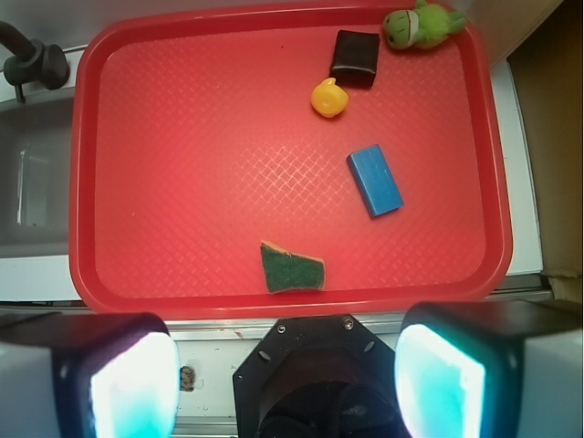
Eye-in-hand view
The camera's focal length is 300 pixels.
- Find the black block. Give the pixel, then the depth in cm.
= x=354, y=59, 27.5 cm
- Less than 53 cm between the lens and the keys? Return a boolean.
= Not in the image.
- Where in the image do you see a grey faucet, and how far from the camera (in cm)?
= x=28, y=59, 29.1 cm
- Depth of the point at x=485, y=245 from the viewer? Give it in cm. Leave out the unit.
= 27.6
- Report the depth value at the green plush toy. Give it in cm. Leave out the unit.
= 26.5
- Range to the point at x=197, y=94? Give it in cm. Leave out the unit.
= 30.4
